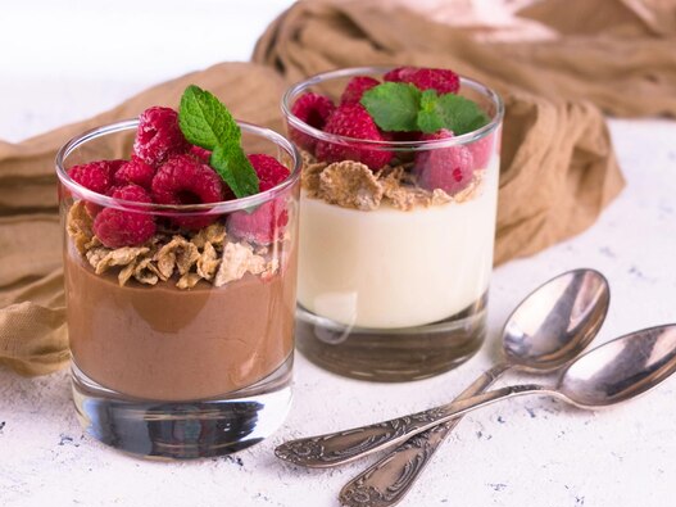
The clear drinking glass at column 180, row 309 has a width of 6.6 cm.
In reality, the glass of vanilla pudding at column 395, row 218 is 6.2 cm wide.
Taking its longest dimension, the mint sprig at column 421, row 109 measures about 4.0 cm.
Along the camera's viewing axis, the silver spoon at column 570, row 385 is 57.6 cm out.
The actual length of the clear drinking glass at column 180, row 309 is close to 9.9 cm.
